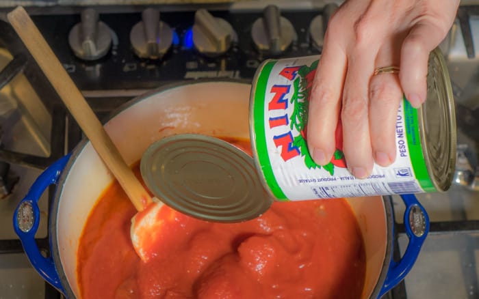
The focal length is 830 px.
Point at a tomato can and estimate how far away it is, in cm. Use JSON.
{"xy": [335, 178], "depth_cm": 54.4}
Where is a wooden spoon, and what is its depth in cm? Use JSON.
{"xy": [91, 132], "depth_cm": 63.7}
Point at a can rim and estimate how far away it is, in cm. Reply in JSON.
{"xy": [449, 125], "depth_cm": 54.4}
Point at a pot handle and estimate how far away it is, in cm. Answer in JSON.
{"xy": [32, 222], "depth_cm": 61.9}
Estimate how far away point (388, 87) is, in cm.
49.9
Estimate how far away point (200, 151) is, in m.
0.645
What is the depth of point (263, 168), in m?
0.554
